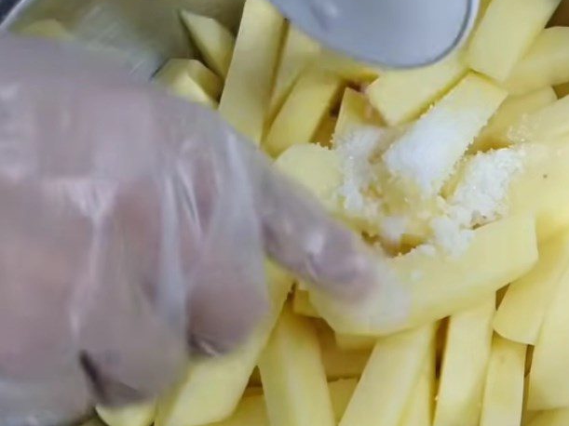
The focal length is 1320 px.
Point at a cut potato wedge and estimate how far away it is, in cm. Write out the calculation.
Position in the image: (440, 280)
Edge pixels: (331, 326), (535, 239)
Size in pixels = √((535 − 331)² + (326 − 239)²) = 222 px
Actual size ≈ 7.0 cm
Depth = focal length × actual size ÷ size in pixels = 1320 × 7.0 ÷ 222 = 41.6 cm
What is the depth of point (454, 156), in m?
0.450
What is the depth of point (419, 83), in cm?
46.5
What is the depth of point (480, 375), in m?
0.427
